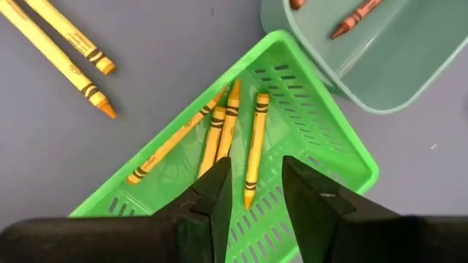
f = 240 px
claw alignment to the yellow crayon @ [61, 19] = 0.10 m left, then 0.07 m up
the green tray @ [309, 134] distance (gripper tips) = 0.08 m
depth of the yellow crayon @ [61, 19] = 0.13 m
